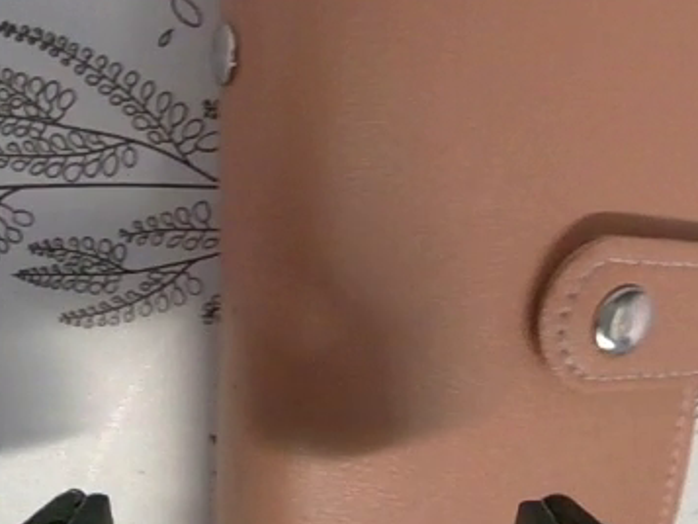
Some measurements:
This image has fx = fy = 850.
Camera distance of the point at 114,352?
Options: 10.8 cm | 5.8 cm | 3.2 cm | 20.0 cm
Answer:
10.8 cm
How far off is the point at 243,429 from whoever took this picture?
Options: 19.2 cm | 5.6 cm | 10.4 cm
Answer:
10.4 cm
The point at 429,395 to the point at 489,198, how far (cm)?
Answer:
2.6 cm
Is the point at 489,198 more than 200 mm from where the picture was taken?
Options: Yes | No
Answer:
No
